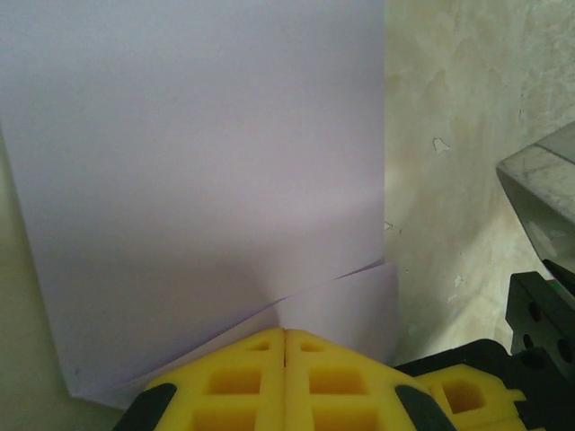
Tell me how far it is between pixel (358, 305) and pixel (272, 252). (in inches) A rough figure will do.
I get 2 in.
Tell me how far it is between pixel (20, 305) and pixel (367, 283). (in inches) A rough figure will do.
I get 4 in.
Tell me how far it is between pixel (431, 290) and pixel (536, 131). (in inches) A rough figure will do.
I get 7 in.
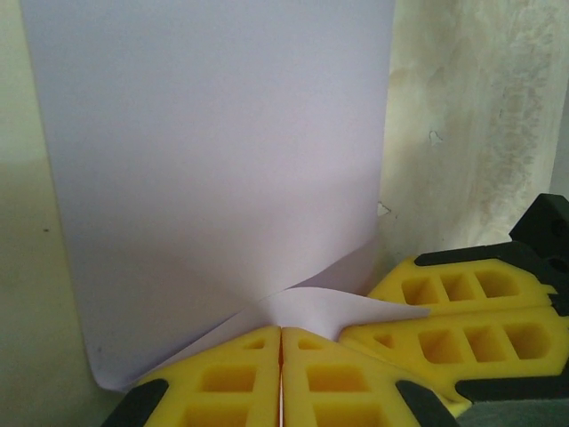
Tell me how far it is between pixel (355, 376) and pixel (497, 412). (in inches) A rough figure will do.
I get 2 in.
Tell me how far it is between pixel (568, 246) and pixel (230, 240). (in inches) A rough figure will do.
I get 5 in.
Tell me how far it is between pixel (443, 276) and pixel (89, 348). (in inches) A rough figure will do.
I get 4 in.
